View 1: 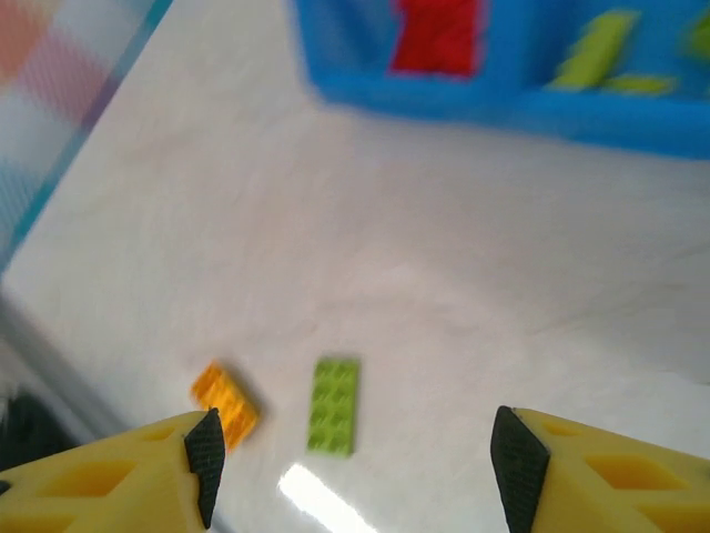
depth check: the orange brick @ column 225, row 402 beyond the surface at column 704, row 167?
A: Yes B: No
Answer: A
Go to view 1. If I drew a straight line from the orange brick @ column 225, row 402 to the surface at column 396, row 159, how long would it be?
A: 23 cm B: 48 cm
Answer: A
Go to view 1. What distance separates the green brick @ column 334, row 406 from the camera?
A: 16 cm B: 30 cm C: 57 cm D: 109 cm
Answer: B
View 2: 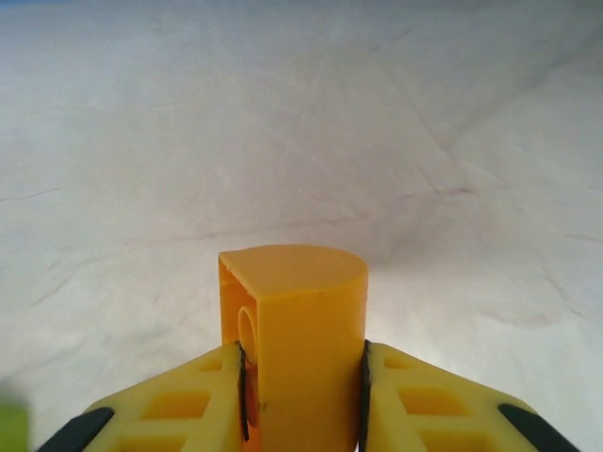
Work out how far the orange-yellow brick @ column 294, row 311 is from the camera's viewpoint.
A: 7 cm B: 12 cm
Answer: A
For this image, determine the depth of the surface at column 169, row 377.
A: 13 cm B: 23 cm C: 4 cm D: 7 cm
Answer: D
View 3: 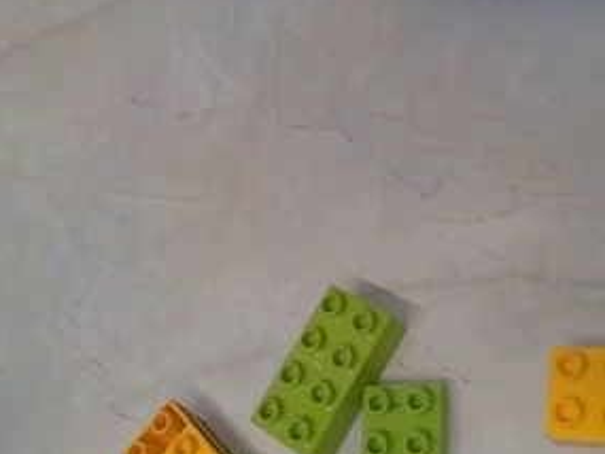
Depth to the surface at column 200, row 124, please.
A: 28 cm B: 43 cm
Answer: B
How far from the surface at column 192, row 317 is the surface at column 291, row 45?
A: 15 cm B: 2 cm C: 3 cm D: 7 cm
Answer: A
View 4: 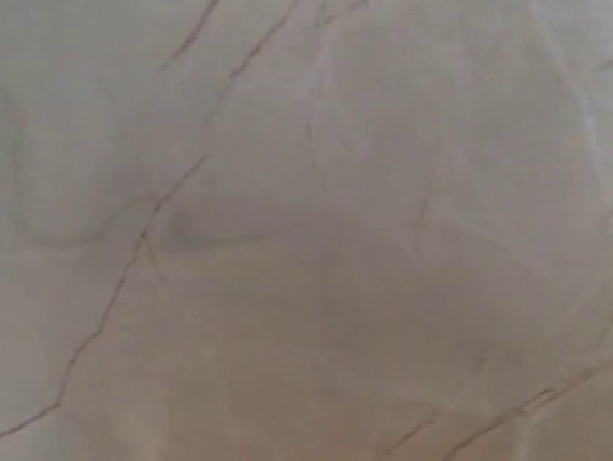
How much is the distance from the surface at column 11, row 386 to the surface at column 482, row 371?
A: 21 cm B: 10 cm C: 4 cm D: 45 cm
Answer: C
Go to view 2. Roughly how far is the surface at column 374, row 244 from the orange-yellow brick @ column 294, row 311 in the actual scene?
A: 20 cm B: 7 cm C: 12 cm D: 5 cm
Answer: B
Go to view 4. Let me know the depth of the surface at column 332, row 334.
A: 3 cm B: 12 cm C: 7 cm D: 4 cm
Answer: C
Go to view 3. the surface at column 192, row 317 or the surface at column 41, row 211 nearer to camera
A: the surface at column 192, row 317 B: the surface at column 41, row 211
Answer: A
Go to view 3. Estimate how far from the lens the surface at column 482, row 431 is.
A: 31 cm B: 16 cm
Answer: A
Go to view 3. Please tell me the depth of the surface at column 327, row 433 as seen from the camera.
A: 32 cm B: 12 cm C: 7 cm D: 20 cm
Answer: A
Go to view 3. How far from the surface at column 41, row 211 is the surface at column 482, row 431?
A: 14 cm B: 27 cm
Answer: B
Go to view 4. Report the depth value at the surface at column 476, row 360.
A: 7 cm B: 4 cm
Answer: A
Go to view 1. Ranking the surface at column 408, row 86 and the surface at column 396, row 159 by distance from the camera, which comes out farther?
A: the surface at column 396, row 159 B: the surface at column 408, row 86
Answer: A
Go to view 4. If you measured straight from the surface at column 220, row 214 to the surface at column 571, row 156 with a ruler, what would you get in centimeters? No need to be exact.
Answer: 3 cm
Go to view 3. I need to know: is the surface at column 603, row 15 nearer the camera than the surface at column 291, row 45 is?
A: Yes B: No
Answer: A
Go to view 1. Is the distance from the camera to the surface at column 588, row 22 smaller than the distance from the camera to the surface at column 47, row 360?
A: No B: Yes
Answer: B
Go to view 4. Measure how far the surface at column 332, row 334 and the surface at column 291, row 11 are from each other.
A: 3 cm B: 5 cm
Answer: A
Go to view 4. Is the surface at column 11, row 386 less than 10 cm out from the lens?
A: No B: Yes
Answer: B
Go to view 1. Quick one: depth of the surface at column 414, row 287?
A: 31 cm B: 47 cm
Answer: A
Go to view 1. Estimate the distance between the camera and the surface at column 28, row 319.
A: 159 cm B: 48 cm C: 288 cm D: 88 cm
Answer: B
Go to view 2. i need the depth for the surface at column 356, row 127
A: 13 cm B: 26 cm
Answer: A
